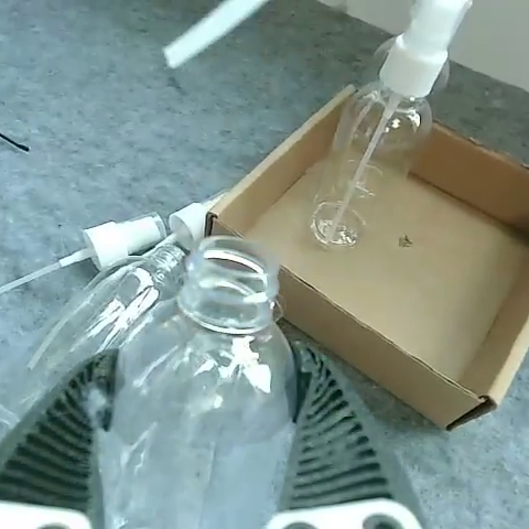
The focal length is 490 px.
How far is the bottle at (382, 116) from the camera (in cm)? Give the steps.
Actual size ~ 3.9 cm
Edges: (350, 99), (424, 138)
Size in pixels = sqrt((424 - 350)**2 + (138 - 99)**2) = 84 px
Depth = focal length * actual size / size in pixels = 490 * 3.9 / 84 = 22.8 cm
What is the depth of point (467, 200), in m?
0.316
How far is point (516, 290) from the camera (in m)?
0.272
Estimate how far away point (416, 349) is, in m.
0.257
